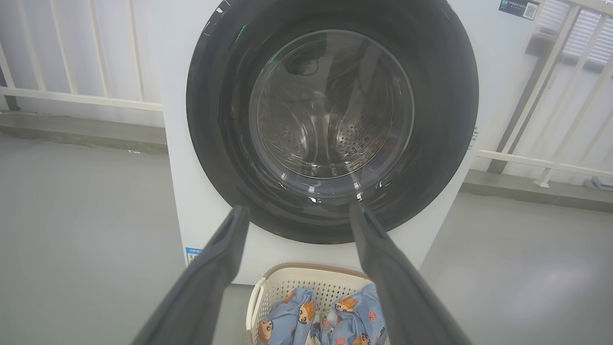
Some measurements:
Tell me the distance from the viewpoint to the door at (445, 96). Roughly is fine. 383 mm
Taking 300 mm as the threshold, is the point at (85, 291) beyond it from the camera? yes
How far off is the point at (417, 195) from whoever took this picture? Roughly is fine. 463 mm
